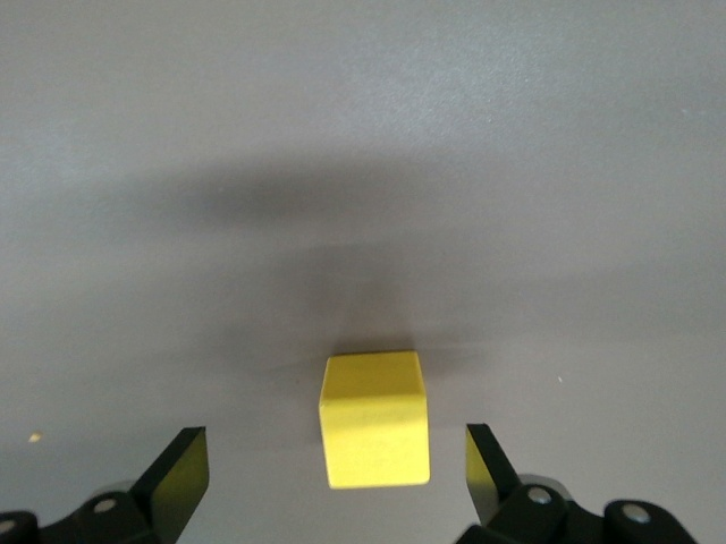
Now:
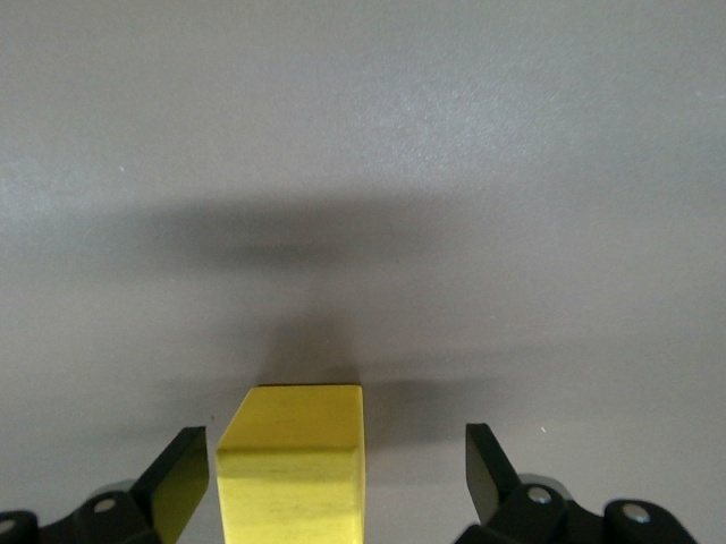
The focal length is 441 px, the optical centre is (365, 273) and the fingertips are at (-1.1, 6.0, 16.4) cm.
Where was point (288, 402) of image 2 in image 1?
[362, 367]
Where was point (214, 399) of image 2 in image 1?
[298, 368]
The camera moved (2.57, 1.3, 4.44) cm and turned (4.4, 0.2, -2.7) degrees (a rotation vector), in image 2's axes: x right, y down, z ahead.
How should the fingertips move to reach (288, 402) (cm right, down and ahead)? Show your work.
Match in image 1: (362, 367)
Lens distortion: small
With the camera's turn undone = (362, 367) rotated by (-4.4, -0.2, 2.7) degrees = (355, 403)
Disparity in x = 355 − 288 = 67 px
Pixels from centre = 355 − 365 = -10 px
Depth = (focal length × move right − pixels from centre × move ahead) ÷ disparity = (441 × 2.57 − (-10) × 4.44) ÷ 67 = (1133.37 − (-44.4)) ÷ 67 = 1177.77 ÷ 67 = 17.6 cm
Right of the camera = (x − centre x) × depth ÷ focal length = (288 − 365) × 17.6 ÷ 441 = -3.1 cm
Down from the camera = (y − centre y) × depth ÷ focal length = (402 − 273) × 17.6 ÷ 441 = 5.1 cm
Offset = (right, down, depth) − fingertips = (-3.1, 5.1, 17.6) − (-1.1, 6.0, 16.4) = (-2.0, -0.9, 1.2) cm
Between the fingers? maybe
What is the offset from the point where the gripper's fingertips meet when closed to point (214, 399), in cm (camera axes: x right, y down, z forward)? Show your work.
Match in image 1: (298, 368)
Lens distortion: small
With the camera's turn undone = (298, 368) rotated by (-4.4, -0.2, 2.7) degrees = (290, 401)
Disparity in x = 290 − 214 = 76 px
Pixels from centre = 290 − 365 = -75 px
Depth = (focal length × move right − pixels from centre × move ahead) ÷ disparity = (441 × 2.57 − (-75) × 4.44) ÷ 76 = (1133.37 − (-333)) ÷ 76 = 1466.37 ÷ 76 = 19.3 cm
Right of the camera = (x − centre x) × depth ÷ focal length = (214 − 365) × 19.3 ÷ 441 = -6.6 cm
Down from the camera = (y − centre y) × depth ÷ focal length = (399 − 273) × 19.3 ÷ 441 = 5.5 cm
Offset = (right, down, depth) − fingertips = (-6.6, 5.5, 19.3) − (-1.1, 6.0, 16.4) = (-5.5, -0.5, 2.9) cm
Between the fingers? no
